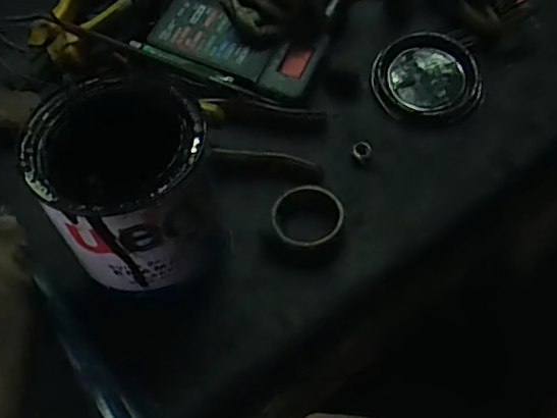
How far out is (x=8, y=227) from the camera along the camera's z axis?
33.0cm

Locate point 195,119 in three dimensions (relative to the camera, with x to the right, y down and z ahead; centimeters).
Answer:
(-3.9, -4.1, 27.1)

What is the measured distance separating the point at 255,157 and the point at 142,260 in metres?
0.125

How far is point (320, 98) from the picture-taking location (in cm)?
41.5

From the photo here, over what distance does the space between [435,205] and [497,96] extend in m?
0.107

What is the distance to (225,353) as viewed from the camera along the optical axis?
1.043 feet

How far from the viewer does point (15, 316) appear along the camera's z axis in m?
0.307

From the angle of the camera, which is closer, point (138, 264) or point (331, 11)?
point (138, 264)

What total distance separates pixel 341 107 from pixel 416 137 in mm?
58

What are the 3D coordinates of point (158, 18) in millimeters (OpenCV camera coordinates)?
(-86, -136, 421)

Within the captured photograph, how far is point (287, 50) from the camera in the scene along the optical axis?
0.404m

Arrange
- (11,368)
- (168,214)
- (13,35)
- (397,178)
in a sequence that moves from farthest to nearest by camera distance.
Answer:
(13,35), (397,178), (11,368), (168,214)

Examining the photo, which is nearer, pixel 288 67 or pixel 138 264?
pixel 138 264

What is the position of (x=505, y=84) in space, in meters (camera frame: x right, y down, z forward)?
(0.164, -0.090, 0.414)

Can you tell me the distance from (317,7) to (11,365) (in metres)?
0.307

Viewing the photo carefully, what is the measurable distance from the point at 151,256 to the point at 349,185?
14.7 centimetres

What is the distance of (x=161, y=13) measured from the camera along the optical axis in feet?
1.395

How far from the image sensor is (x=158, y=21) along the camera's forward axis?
1.369 feet

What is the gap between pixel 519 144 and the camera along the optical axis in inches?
15.21

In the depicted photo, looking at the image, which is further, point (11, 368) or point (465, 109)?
point (465, 109)

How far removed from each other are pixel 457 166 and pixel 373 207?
0.065 meters

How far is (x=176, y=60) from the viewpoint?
0.400 m

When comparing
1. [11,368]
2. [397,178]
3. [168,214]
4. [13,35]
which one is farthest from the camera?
[13,35]
